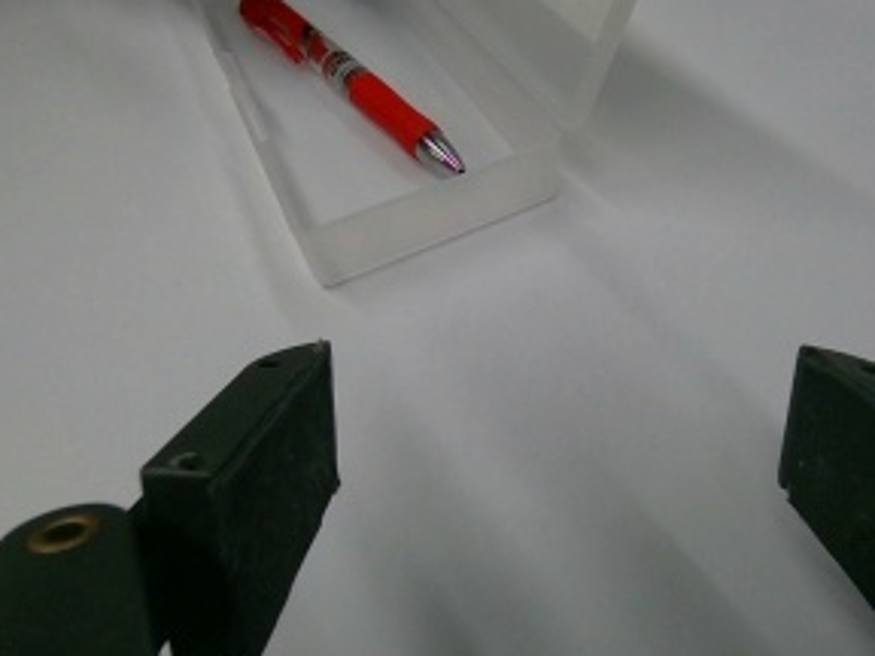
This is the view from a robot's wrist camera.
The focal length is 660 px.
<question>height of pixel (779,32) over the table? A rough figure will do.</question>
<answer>0 inches</answer>
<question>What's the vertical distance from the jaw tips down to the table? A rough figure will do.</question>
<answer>1 inch</answer>
